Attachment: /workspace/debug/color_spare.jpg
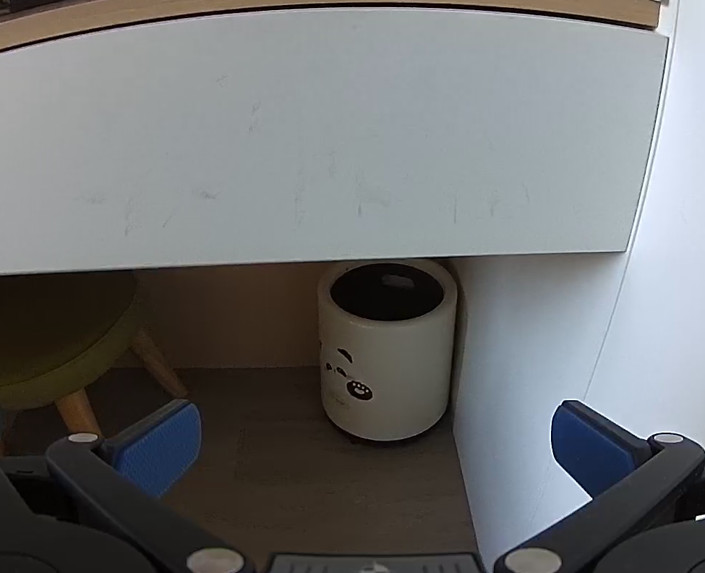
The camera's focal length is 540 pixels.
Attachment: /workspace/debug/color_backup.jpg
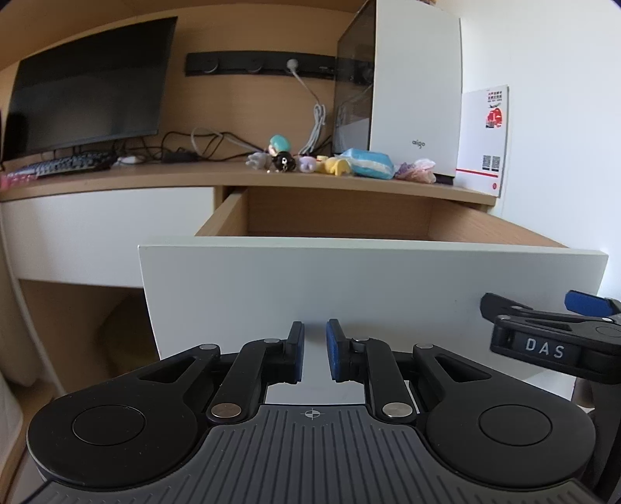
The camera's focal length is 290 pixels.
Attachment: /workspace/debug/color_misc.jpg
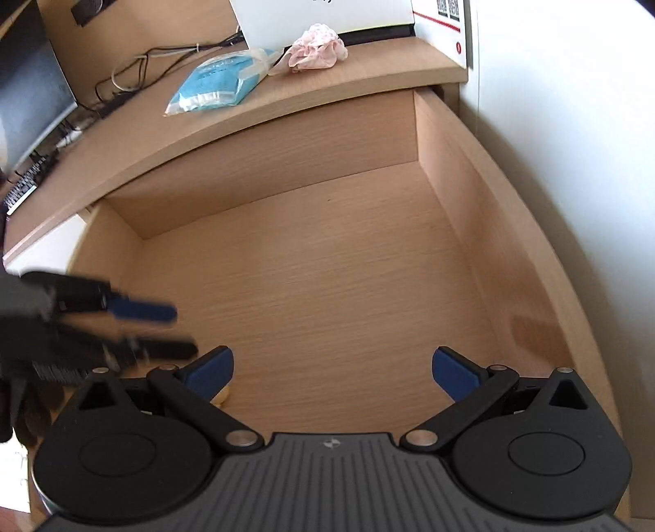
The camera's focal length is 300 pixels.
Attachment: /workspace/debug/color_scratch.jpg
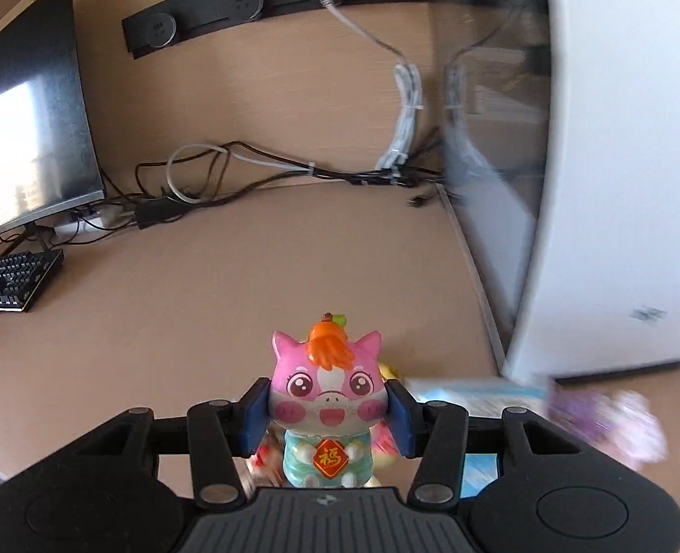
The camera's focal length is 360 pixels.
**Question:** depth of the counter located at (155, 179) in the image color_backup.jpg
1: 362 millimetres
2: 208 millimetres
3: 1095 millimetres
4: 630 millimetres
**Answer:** 1: 362 millimetres

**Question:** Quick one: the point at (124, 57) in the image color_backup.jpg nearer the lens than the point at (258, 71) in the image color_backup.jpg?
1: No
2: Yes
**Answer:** 2: Yes

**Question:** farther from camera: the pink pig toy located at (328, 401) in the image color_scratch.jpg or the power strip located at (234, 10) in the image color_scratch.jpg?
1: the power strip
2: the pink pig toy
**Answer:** 1: the power strip

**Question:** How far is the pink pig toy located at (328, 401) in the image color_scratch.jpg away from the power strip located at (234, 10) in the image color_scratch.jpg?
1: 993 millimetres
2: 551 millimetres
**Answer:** 2: 551 millimetres

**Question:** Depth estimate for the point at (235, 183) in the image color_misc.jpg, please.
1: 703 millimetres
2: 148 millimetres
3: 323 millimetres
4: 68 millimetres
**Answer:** 3: 323 millimetres

